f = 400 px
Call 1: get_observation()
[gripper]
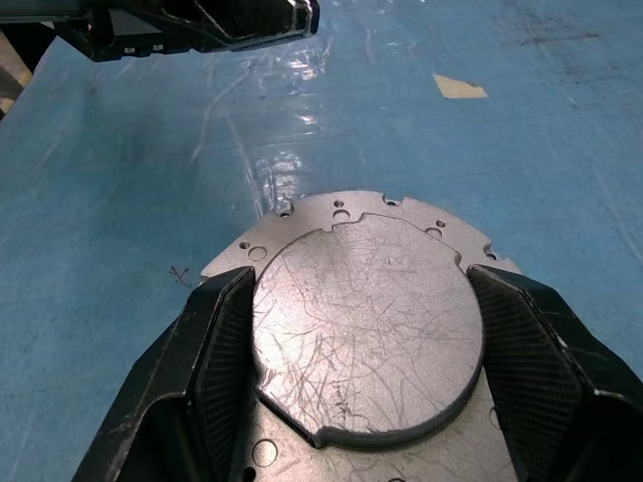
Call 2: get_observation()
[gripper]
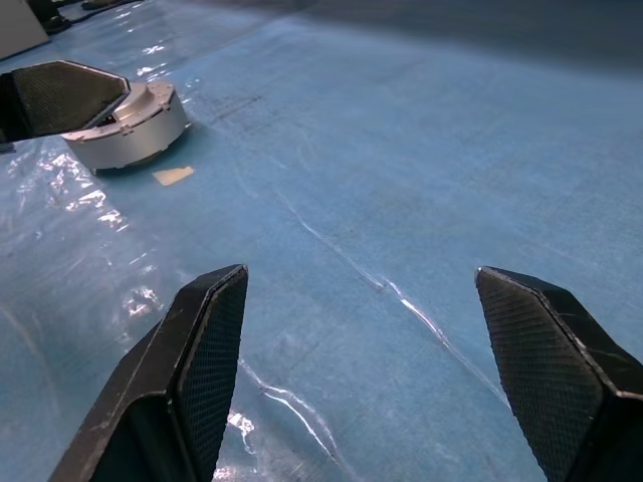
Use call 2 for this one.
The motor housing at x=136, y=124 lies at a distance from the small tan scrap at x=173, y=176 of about 0.046 m.
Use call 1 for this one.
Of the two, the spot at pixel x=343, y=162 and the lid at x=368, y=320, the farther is the spot at pixel x=343, y=162.
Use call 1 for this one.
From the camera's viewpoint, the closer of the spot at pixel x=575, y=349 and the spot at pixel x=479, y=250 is the spot at pixel x=575, y=349.
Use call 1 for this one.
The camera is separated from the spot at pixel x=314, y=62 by 0.239 m.
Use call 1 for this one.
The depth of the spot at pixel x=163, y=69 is 0.242 m.
